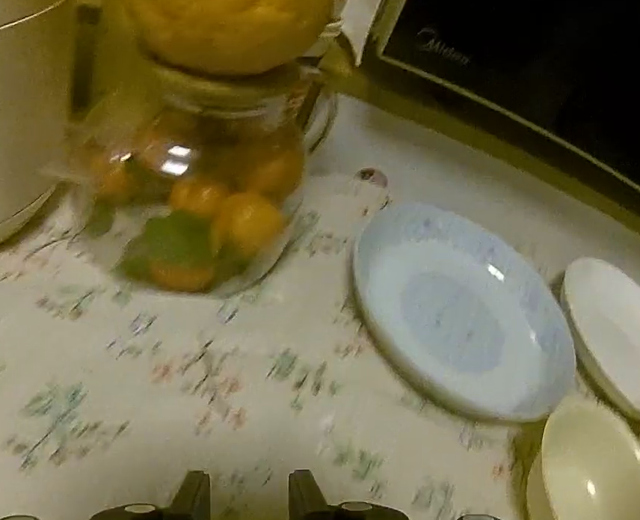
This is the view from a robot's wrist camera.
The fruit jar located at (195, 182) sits 12 inches from the camera.
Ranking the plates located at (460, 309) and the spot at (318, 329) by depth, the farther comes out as the plates located at (460, 309).
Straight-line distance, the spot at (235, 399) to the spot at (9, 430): 5 inches.
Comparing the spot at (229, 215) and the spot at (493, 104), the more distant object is the spot at (493, 104).
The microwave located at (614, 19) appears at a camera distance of 13 inches.
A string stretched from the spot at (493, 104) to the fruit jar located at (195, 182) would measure 9 inches.
